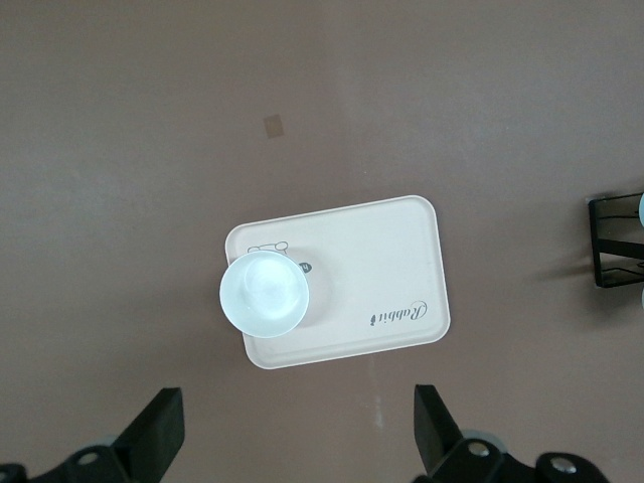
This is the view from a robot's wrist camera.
[request] is the spot at (x=609, y=242) further away than 11 inches from cam
(yes/no)
[reply] yes
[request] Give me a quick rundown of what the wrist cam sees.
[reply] A white rectangular tray with rabbit-themed printing lies on a plain brownish surface, with a round pale bowl or cup sitting over its left end. A black frame with pale blue items is partly cut off at the right edge. Two dark gripper fingers show at the bottom of the view.
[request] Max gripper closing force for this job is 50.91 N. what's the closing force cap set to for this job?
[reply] 50.91 N
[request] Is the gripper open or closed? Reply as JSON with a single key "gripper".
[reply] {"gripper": "open"}
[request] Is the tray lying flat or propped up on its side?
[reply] The tray is lying flat on the surface.
